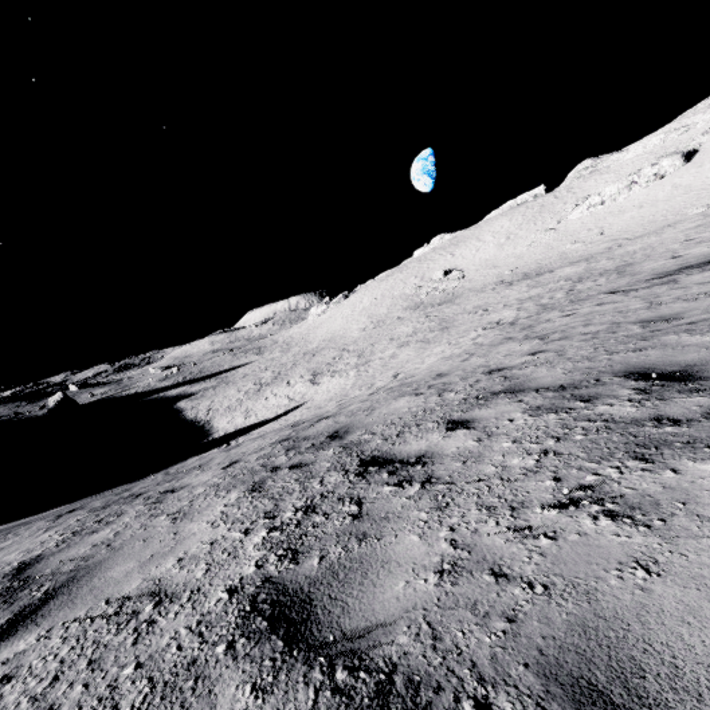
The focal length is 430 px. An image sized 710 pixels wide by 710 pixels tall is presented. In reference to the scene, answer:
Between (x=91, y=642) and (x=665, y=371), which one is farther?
(x=665, y=371)

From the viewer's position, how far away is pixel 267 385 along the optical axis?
47519 millimetres

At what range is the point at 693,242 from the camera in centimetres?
2581

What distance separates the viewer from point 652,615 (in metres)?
1.49

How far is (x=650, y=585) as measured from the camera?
1.62m

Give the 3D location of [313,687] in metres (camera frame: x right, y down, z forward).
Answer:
(-0.16, 1.29, 1.59)

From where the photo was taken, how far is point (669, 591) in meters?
1.57

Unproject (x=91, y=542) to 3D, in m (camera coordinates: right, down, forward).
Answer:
(-2.91, 2.09, 4.60)

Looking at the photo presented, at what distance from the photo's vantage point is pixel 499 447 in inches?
139

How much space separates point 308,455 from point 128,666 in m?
3.60

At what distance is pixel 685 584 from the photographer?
5.19 feet

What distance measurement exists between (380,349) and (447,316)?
697cm

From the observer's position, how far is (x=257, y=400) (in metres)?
42.9

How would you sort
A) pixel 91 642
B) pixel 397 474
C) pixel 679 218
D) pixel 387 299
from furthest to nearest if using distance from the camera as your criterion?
pixel 387 299, pixel 679 218, pixel 397 474, pixel 91 642

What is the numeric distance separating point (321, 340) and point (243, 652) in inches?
2663

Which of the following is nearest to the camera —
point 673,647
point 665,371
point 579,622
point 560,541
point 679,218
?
point 673,647

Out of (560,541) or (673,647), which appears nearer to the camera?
(673,647)

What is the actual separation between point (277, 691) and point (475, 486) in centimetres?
177

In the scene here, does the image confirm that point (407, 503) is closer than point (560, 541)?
No

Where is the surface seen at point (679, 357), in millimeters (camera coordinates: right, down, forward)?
(3420, 43, 4583)

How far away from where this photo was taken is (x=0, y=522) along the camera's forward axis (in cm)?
2075

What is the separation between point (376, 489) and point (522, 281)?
143 feet

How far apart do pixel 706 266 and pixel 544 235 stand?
45.8 meters
